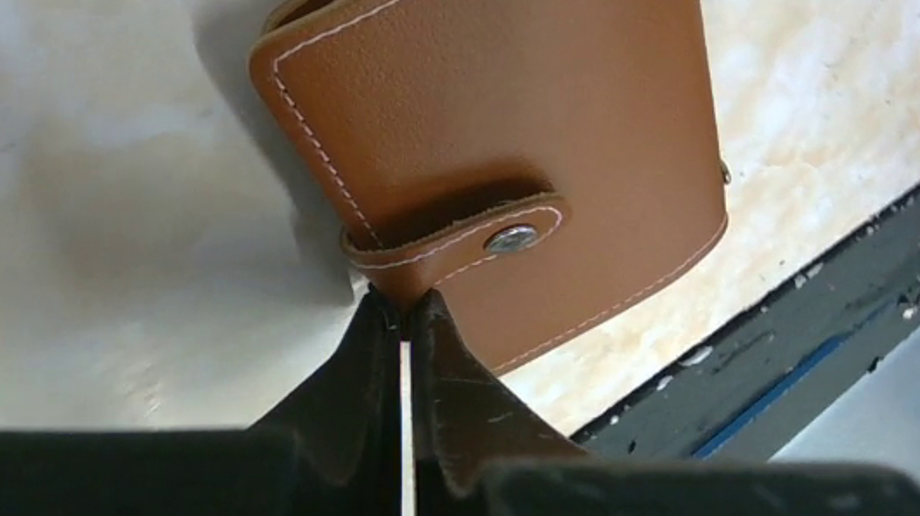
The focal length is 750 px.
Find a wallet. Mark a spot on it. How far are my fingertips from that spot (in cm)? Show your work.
Where the fingertips would meet: pixel (405, 309), depth ≈ 14.9 cm
Wallet: pixel (482, 68), depth ≈ 11.7 cm
Forward = object depth - fingertip depth = 11.7 - 14.9 = -3.2 cm
Right of the fingertips ≈ 1.2 cm
Down from the fingertips ≈ -4.2 cm
Straight-line distance = sqrt(forward^2 + right^2 + down^2) = sqrt((-3.2)^2 + 1.2^2 + (-4.2)^2) = 5.4 cm
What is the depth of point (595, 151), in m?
0.136
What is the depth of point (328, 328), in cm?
15.3
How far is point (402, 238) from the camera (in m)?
0.132
